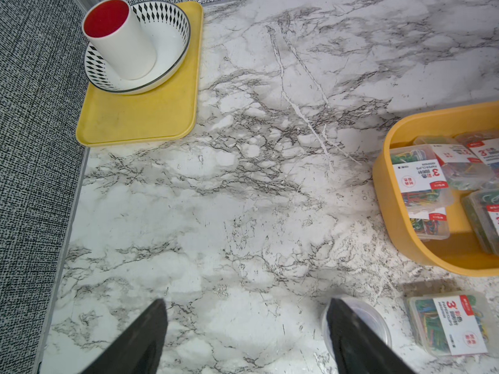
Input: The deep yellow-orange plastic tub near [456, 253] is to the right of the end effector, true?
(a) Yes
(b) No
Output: (a) Yes
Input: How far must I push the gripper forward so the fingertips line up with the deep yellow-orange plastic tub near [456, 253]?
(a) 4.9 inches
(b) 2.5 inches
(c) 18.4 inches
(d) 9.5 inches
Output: (a) 4.9 inches
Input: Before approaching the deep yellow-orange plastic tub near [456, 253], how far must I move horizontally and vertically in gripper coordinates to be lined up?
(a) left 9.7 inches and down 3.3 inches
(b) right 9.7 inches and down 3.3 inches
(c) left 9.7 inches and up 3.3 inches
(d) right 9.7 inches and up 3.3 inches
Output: (b) right 9.7 inches and down 3.3 inches
